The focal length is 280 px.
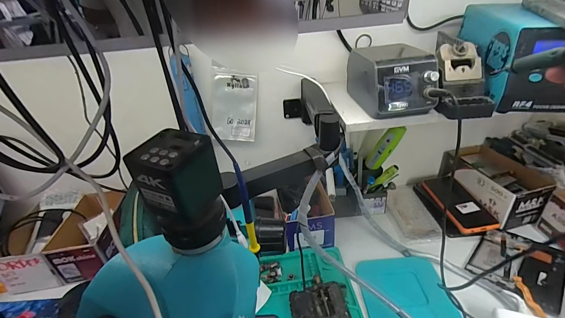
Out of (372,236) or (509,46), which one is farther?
(372,236)

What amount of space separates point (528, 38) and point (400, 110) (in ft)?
0.559

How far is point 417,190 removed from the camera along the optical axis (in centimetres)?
69.1

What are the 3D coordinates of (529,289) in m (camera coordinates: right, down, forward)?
(0.400, 0.211, 0.454)

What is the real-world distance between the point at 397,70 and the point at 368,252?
0.351 metres

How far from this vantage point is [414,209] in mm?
640

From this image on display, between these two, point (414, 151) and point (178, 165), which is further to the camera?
point (414, 151)

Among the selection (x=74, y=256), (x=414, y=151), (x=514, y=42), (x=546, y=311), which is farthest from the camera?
(x=414, y=151)

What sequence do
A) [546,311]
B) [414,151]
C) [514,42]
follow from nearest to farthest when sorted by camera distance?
[514,42] < [546,311] < [414,151]

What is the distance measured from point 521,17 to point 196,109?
0.527m

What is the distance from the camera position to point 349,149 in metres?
0.636

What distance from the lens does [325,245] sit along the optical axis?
0.563m

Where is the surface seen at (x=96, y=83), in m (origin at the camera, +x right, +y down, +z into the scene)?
(-0.129, -0.052, 0.194)

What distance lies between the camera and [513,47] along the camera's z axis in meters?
0.365

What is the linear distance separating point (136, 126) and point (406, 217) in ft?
1.868

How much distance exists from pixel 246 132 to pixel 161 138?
0.402 meters

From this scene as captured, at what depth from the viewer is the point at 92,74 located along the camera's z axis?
190 mm

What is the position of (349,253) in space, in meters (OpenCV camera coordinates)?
(0.133, 0.187, 0.557)

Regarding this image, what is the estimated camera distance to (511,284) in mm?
462

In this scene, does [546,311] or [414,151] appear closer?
[546,311]

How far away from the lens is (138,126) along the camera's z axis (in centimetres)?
25.8

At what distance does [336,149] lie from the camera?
16.21 inches

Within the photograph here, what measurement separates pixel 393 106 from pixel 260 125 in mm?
294
